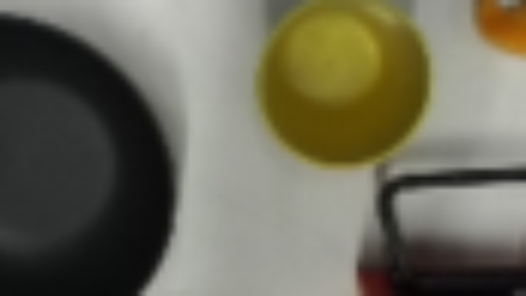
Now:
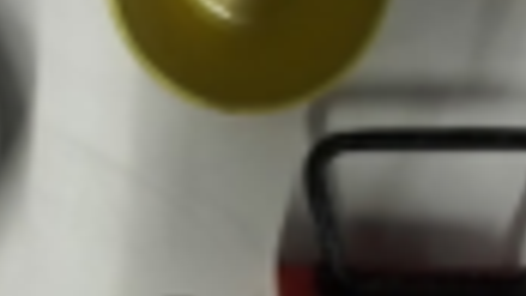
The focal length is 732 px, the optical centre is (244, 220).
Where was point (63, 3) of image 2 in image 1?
[206, 98]
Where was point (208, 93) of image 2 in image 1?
[318, 157]
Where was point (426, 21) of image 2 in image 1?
[454, 97]
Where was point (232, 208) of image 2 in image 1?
[324, 232]
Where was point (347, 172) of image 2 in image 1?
[407, 203]
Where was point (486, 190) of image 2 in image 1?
[505, 210]
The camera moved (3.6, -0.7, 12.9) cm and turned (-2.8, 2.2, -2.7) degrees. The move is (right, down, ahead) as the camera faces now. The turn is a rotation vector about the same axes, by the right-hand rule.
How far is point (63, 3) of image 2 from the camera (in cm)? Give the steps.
Same point in image 1: (206, 98)
Lens distortion: small
With the camera's turn undone = (206, 98) rotated by (2.8, -2.2, 2.7) degrees = (184, 58)
Parallax in x = 184 - 63 = 121 px
Pixels from centre = 184 - 244 = -60 px
Depth = (focal length * move right - pixels from centre * move ahead) / parallax = (732 * 3.6 - (-60) * 12.9) / 121 = (2635.2 - (-774)) / 121 = 3409.2 / 121 = 28.2 cm
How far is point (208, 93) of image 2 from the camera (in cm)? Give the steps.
Same point in image 1: (318, 157)
Lens distortion: small
With the camera's turn undone = (318, 157) rotated by (2.8, -2.2, 2.7) degrees = (294, 124)
Parallax in x = 294 - 208 = 86 px
Pixels from centre = 294 - 244 = 50 px
Depth = (focal length * move right - pixels from centre * move ahead) / parallax = (732 * 3.6 - 50 * 12.9) / 86 = (2635.2 - 645) / 86 = 1990.2 / 86 = 23.1 cm
